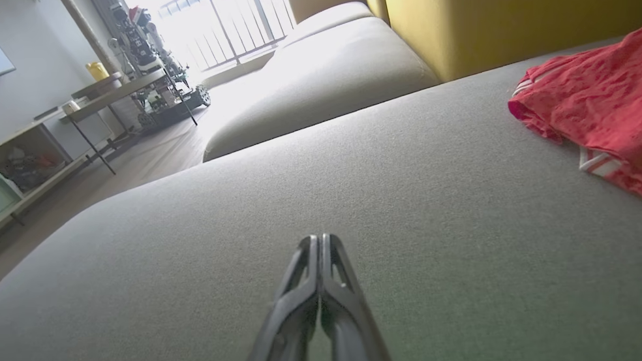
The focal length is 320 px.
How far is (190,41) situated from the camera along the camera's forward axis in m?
3.963

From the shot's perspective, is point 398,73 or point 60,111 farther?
point 60,111

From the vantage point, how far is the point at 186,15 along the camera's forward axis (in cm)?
384.4

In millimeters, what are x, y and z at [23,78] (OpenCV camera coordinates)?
(-2377, -818, 2539)

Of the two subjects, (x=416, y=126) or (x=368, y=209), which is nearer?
(x=368, y=209)

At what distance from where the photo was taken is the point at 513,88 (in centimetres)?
36.6

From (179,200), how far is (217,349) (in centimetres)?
26.0

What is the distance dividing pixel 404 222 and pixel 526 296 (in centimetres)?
9.2

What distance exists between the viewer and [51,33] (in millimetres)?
2914

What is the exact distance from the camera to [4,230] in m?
2.026

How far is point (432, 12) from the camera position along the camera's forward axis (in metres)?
0.661

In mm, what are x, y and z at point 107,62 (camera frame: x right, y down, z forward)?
(-2096, -1161, 3222)

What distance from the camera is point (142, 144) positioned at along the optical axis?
273.6 cm

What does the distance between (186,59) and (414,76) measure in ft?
13.219

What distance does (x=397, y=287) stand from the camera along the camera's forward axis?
201 mm

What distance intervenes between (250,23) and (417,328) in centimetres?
424.3

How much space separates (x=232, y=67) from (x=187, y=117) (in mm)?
1278

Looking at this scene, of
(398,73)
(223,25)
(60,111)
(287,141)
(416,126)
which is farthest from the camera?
(223,25)

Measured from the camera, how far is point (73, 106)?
2171 mm

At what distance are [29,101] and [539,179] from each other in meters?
3.438

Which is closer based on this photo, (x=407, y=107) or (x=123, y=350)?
(x=123, y=350)

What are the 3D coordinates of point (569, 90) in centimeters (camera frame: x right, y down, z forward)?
(19.8, -7.1, 26.2)

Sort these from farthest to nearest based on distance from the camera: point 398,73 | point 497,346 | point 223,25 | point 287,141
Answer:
1. point 223,25
2. point 398,73
3. point 287,141
4. point 497,346
